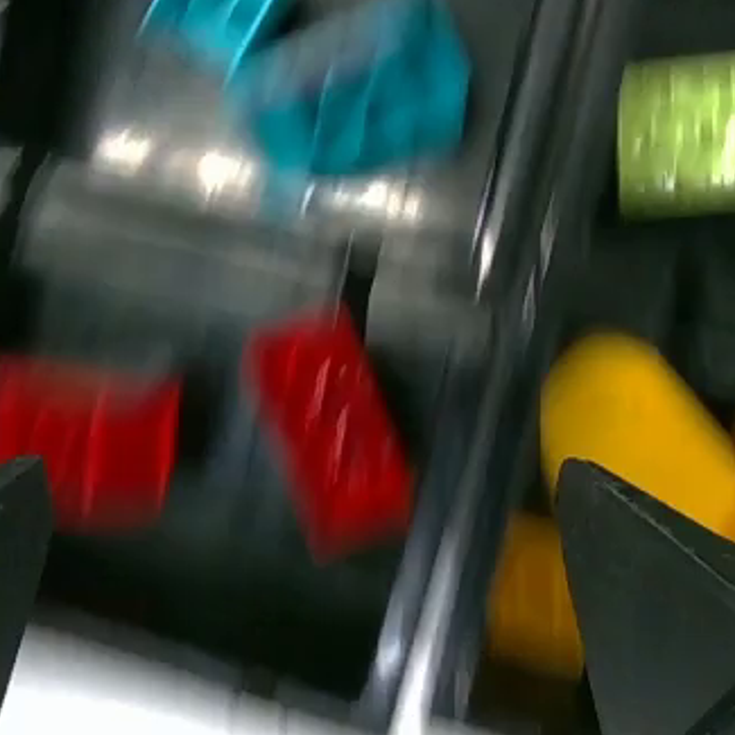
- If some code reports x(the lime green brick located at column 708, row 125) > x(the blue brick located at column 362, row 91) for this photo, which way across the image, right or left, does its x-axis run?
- Right
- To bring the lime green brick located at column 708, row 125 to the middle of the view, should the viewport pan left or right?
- Right
